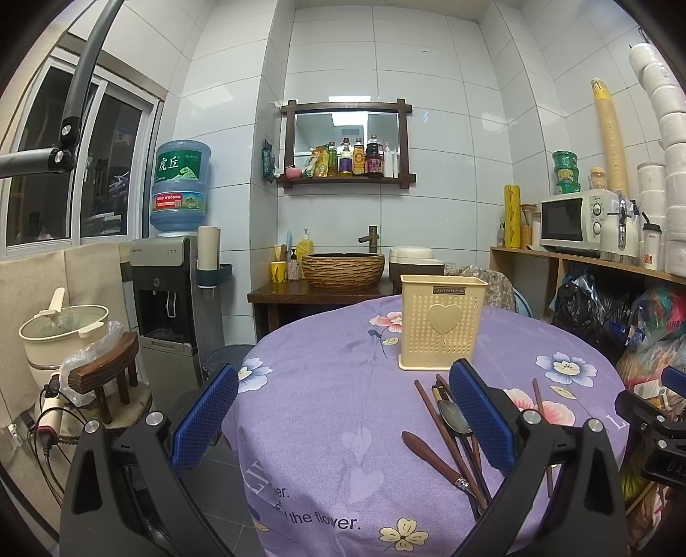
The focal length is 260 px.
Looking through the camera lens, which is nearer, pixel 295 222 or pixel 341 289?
pixel 341 289

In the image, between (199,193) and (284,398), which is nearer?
(284,398)

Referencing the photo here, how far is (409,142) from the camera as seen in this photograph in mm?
1350

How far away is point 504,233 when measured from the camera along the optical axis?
130.7 centimetres

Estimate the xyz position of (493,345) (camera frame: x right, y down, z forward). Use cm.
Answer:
(32.5, 12.5, 49.7)

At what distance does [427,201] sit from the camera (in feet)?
4.627

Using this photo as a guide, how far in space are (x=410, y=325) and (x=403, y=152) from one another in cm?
126.8

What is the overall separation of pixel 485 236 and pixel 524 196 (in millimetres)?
374

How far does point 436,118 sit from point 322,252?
110.8 cm

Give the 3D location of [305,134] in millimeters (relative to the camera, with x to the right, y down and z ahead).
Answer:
(-233, -920, 1375)

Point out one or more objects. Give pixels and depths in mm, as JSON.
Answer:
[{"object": "round bench", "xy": [326, 386], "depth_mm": 380}]

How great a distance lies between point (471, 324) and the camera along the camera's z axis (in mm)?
392

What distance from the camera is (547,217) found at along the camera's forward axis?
96.1 cm

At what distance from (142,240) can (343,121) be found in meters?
1.251

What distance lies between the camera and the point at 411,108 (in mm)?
1273

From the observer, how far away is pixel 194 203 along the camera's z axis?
0.900 meters

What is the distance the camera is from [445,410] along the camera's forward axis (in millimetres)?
272

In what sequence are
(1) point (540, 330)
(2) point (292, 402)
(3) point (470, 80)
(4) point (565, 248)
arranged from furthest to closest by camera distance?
1. (3) point (470, 80)
2. (4) point (565, 248)
3. (1) point (540, 330)
4. (2) point (292, 402)
